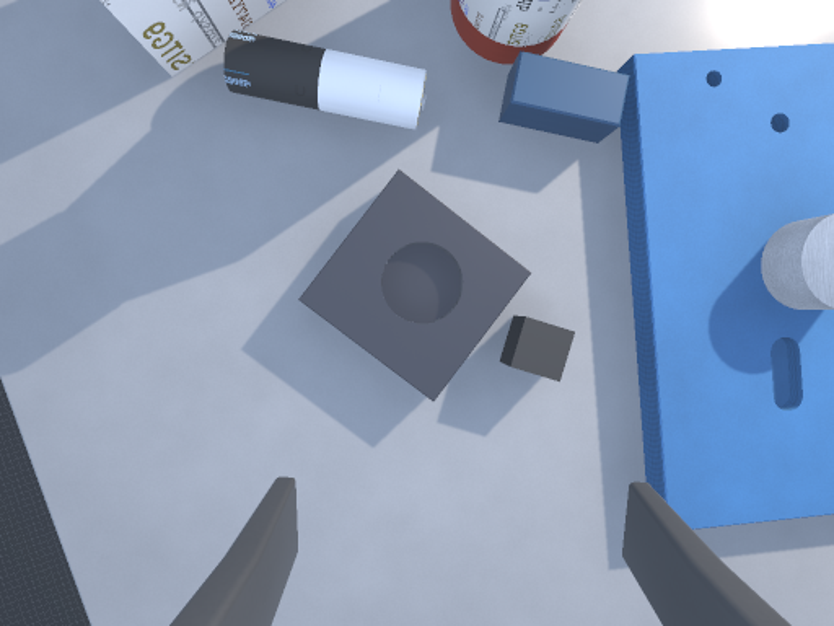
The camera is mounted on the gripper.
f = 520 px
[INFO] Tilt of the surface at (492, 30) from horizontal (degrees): 90 degrees
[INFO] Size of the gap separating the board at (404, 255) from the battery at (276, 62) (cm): 2 centimeters
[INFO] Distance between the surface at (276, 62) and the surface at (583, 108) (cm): 11 centimeters
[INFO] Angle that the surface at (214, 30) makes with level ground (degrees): 90 degrees
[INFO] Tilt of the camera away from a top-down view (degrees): 3 degrees
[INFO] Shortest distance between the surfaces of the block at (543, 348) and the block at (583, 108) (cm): 7 centimeters
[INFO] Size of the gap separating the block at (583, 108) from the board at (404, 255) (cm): 4 centimeters
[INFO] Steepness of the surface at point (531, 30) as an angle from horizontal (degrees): 90 degrees
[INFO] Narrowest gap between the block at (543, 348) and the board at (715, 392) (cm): 3 centimeters
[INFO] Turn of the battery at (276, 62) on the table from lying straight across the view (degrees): 10 degrees
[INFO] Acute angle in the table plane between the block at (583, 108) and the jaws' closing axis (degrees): 10 degrees
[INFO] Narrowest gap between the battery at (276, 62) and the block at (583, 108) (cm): 3 centimeters
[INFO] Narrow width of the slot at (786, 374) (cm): 1 centimeter
